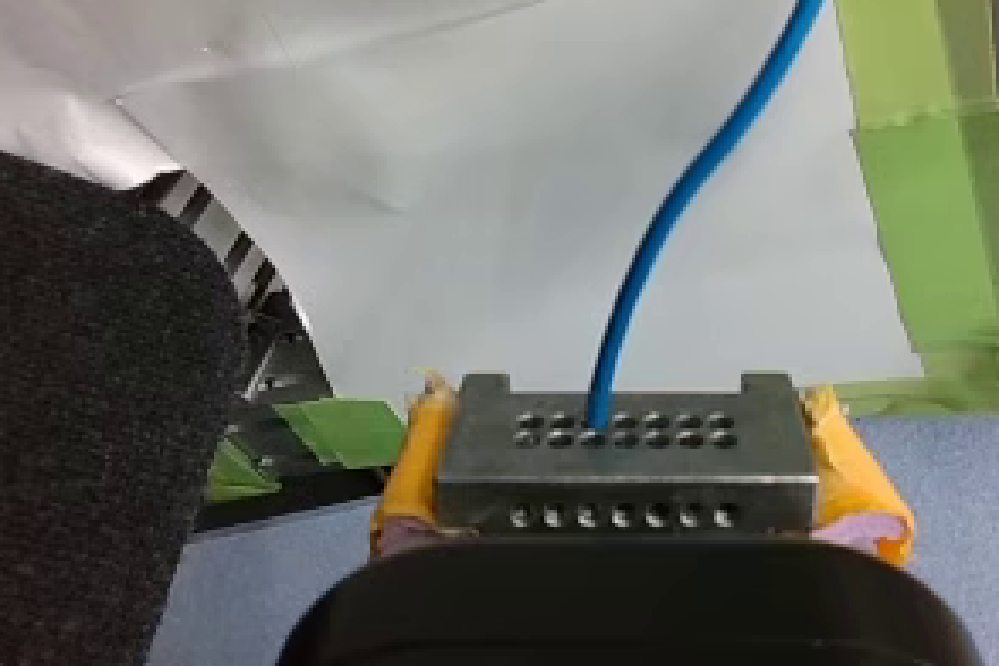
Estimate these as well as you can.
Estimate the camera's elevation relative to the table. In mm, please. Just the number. 252
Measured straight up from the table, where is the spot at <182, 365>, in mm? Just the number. 60
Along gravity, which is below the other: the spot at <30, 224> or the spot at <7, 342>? spot at <30, 224>
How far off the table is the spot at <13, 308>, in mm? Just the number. 69
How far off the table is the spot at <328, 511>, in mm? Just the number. 39
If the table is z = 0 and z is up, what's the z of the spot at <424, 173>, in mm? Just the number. 0
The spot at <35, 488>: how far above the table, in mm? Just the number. 126
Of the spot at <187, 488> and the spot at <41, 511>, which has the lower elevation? spot at <187, 488>
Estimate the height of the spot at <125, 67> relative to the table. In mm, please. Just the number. 0
